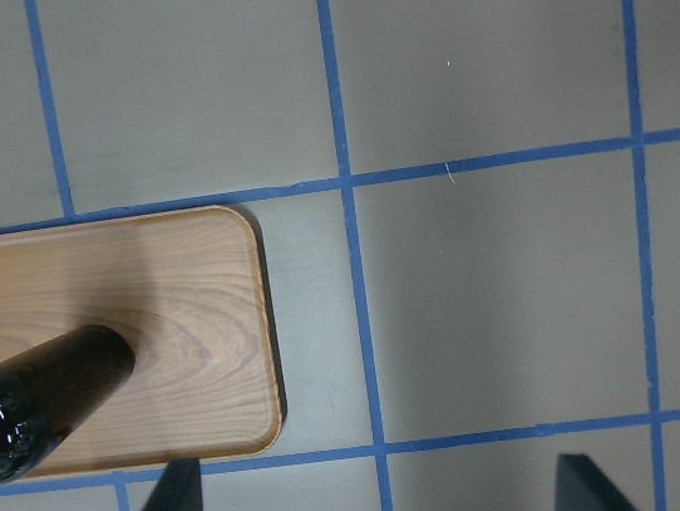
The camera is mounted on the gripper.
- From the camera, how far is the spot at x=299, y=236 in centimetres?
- 50.1 cm.
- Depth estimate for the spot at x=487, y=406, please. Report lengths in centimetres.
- 51.4 cm.
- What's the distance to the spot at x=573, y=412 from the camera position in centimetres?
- 51.2 cm.
